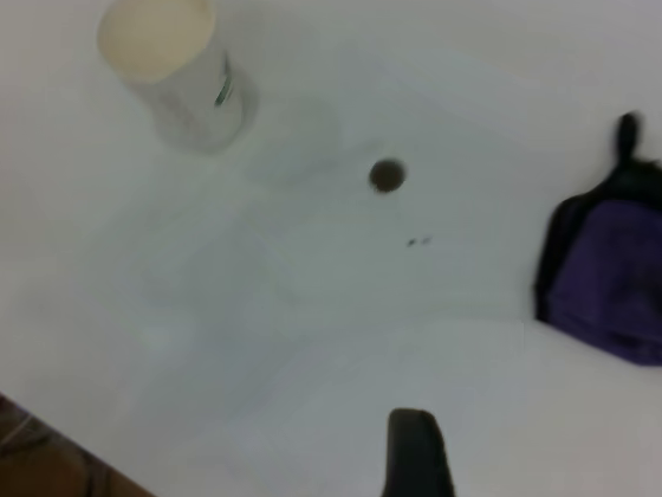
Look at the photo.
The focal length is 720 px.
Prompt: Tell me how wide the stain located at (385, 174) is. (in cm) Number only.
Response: 3.1

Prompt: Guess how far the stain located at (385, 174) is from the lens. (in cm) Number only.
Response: 55.2

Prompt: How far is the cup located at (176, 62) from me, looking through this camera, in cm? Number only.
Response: 50.8

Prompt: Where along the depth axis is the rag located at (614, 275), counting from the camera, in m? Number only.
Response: 0.465

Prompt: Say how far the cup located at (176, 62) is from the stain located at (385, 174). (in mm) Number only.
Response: 176

